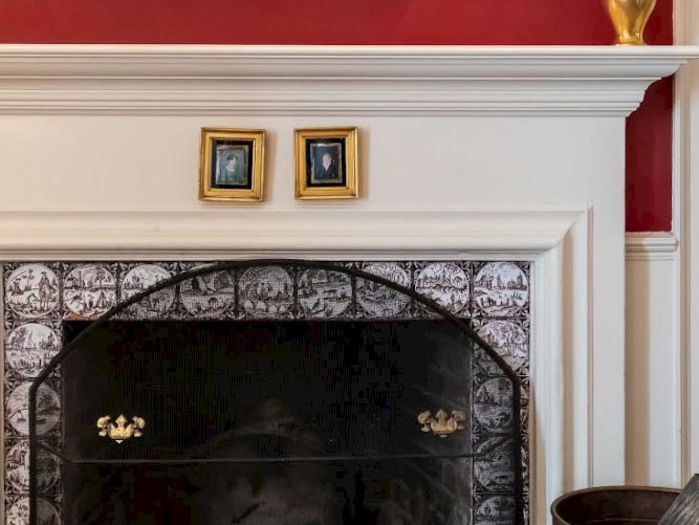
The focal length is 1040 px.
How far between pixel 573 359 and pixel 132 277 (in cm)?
95

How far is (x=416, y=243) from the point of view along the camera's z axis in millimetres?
2171

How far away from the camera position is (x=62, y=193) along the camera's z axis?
2.13m

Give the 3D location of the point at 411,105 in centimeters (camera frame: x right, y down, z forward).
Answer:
(13, -33, 217)

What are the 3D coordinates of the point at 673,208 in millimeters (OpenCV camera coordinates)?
(710, -120, 2342)

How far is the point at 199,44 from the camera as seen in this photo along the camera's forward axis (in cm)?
220

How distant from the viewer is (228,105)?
2.15 meters

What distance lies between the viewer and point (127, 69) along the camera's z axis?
2063 mm

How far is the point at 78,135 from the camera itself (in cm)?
212

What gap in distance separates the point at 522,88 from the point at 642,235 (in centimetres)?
43

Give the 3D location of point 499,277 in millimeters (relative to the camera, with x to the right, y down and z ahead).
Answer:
(319, 31, 2248)

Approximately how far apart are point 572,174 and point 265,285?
2.25ft

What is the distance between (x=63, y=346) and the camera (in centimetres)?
218

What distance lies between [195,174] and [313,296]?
0.36m

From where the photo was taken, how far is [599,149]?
7.30ft

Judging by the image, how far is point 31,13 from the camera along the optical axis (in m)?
2.19

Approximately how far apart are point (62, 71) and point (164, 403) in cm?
71

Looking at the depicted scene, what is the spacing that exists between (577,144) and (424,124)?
1.07 feet
